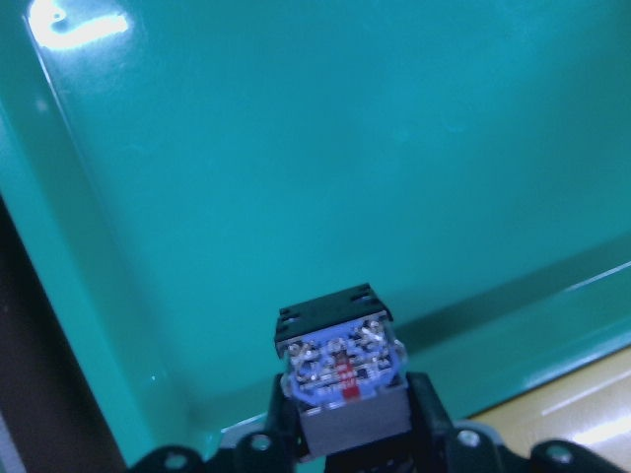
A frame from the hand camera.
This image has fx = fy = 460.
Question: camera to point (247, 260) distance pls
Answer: 21.9 centimeters.

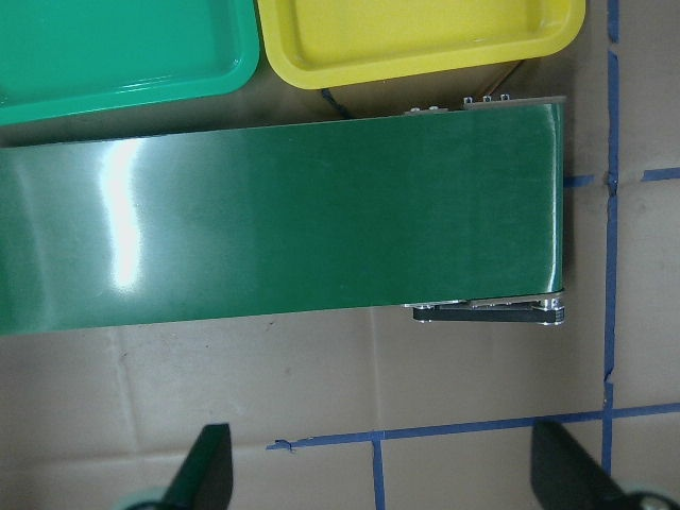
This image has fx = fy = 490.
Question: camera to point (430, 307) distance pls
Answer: 42.0 centimeters.

